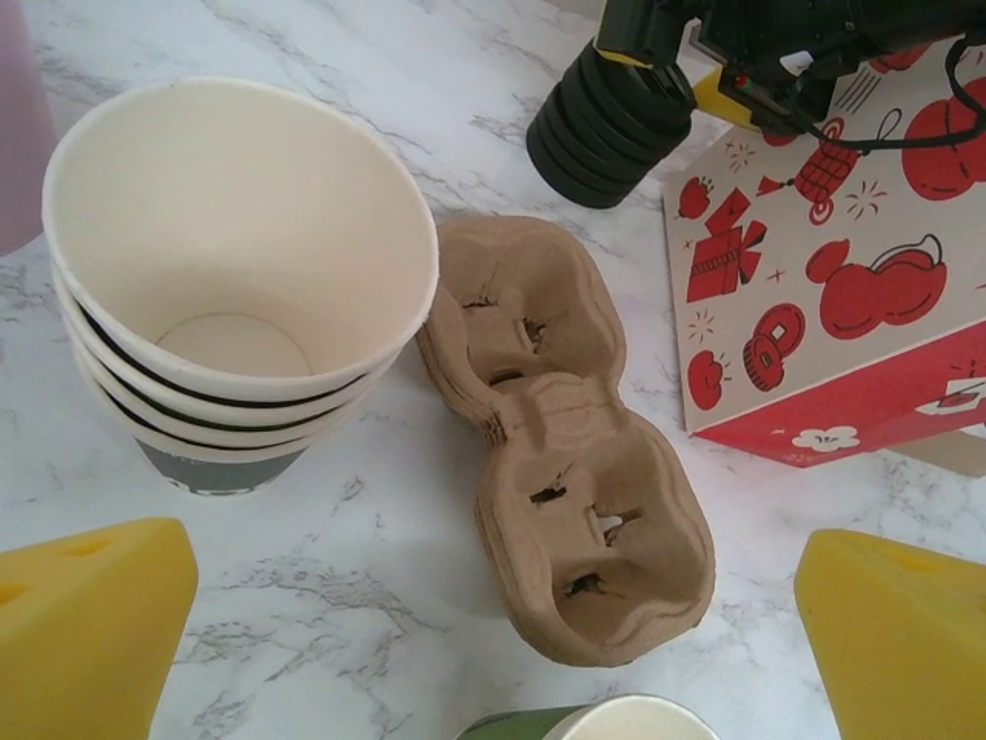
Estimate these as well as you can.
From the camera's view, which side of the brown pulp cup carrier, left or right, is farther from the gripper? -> right
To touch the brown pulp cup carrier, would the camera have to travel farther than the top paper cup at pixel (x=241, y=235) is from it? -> yes
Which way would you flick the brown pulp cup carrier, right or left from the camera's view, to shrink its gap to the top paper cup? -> left
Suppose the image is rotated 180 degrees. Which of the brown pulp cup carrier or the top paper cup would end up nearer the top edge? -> the brown pulp cup carrier
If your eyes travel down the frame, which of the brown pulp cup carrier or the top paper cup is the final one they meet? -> the brown pulp cup carrier
